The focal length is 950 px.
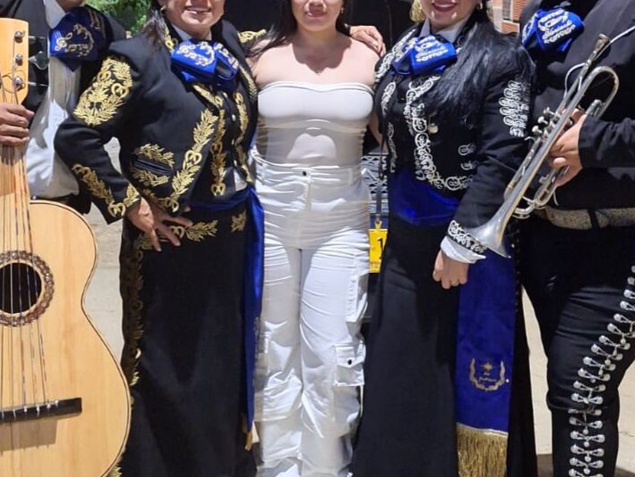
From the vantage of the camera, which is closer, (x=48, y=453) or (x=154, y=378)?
(x=48, y=453)

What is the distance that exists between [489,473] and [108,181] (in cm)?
142

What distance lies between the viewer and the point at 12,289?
7.93ft

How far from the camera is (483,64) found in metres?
2.62

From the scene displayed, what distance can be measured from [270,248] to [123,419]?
787mm

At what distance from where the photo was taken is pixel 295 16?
3051 mm

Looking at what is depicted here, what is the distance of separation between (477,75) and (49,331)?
134 cm

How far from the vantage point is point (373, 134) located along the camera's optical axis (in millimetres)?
3124

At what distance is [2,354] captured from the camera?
2386 mm

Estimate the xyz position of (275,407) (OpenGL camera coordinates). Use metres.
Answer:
(-0.14, -0.57, -3.20)

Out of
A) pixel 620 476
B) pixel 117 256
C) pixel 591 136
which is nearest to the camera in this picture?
pixel 591 136

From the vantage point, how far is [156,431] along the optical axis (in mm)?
3000

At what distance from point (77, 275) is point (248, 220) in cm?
70

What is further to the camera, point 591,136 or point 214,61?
point 214,61

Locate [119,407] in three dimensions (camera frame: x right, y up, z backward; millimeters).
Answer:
(-537, -460, -2560)

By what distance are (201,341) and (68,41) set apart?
996mm

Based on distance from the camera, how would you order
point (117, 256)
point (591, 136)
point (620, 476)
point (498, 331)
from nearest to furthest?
point (591, 136) → point (498, 331) → point (620, 476) → point (117, 256)

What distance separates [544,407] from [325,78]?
1981mm

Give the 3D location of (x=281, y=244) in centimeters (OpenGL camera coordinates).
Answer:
(-12, -2, -308)

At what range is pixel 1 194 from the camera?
241 centimetres

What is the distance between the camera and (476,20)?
8.95 feet

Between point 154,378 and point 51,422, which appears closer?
point 51,422

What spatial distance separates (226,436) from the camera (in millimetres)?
3121
